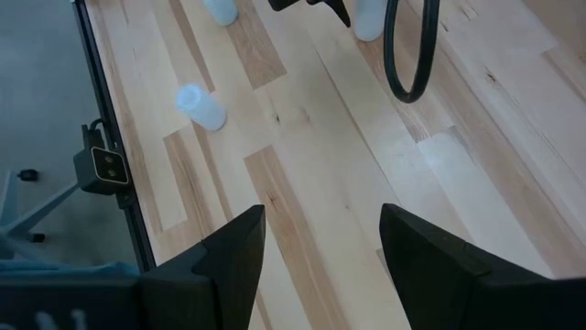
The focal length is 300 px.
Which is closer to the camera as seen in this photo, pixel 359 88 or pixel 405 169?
pixel 405 169

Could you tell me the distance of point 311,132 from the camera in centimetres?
33.5

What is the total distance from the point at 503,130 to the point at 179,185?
0.358 metres

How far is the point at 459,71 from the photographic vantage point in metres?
0.315

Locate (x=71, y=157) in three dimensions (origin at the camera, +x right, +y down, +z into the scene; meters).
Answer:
(-1.037, -0.048, 1.359)

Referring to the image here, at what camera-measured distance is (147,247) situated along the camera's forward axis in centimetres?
34.6

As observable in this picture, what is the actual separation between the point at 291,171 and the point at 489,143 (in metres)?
0.203

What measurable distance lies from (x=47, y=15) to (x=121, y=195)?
1927 mm

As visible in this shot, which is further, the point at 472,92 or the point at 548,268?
the point at 472,92

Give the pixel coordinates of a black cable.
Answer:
[426, 56]

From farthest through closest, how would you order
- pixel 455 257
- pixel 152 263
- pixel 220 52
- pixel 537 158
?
pixel 220 52
pixel 152 263
pixel 537 158
pixel 455 257

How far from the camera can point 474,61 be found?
314 millimetres

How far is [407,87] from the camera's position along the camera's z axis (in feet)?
1.059

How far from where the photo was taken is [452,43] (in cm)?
32.4

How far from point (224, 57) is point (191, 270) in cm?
37.1

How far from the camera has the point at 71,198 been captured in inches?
52.08

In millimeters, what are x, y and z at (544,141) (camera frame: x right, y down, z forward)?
(240, -25, 282)

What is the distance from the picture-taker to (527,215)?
0.890 ft
